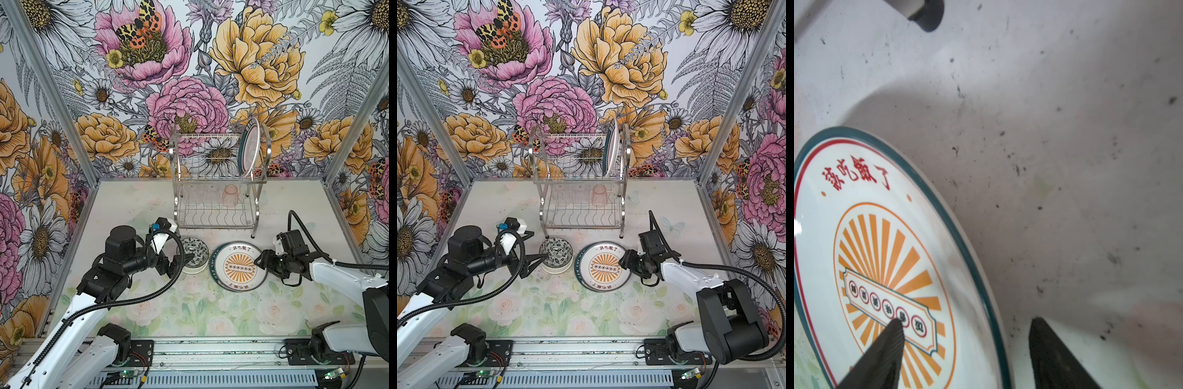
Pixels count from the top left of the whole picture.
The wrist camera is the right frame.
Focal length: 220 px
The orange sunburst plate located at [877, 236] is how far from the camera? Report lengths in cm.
12.9
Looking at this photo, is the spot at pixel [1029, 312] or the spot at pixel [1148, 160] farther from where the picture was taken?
spot at pixel [1029, 312]
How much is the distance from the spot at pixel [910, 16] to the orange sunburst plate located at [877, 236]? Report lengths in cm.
11.0
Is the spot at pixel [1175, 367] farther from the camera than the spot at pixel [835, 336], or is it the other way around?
spot at pixel [835, 336]
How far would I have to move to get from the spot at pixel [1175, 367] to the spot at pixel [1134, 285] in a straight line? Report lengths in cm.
3.1
